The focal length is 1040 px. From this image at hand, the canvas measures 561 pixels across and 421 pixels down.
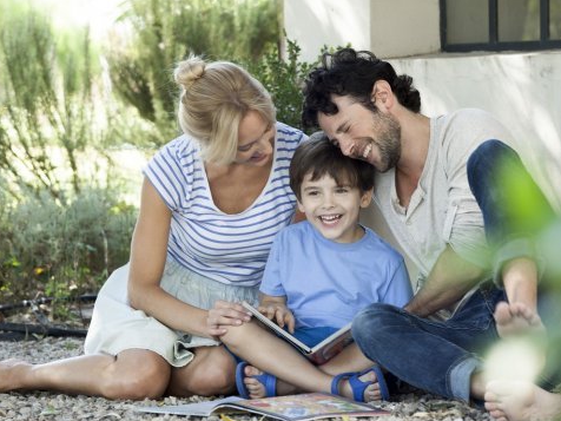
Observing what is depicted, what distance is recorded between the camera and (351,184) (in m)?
3.29

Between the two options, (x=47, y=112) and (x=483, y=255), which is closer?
(x=483, y=255)

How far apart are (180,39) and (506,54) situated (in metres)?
3.77

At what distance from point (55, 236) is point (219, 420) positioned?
108 inches

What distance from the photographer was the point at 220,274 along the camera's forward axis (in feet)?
11.6

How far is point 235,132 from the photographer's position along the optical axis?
3210 mm

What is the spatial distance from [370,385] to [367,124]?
0.78m

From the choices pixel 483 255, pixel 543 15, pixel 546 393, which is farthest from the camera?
pixel 543 15

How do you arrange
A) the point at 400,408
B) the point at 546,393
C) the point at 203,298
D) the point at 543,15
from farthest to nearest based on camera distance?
the point at 543,15, the point at 203,298, the point at 400,408, the point at 546,393

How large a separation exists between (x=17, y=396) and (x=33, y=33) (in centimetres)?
382

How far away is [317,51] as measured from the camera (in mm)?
5213

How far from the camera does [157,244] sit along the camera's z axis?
332 centimetres

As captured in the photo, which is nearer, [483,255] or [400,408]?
[483,255]

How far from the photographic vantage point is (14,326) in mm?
4808

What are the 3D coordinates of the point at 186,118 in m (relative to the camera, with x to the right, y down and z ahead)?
(-0.30, -0.29, 3.29)

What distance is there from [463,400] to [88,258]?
10.8 feet

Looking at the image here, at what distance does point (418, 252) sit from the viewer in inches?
127

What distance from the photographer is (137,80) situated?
25.5 ft

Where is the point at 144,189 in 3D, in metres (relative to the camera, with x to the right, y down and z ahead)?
(-0.44, -0.07, 3.35)

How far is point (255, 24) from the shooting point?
7989 mm

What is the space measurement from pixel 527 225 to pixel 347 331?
8.21ft

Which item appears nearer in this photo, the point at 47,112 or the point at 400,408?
the point at 400,408

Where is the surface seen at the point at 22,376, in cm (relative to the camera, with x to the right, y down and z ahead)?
(-83, 54, 337)
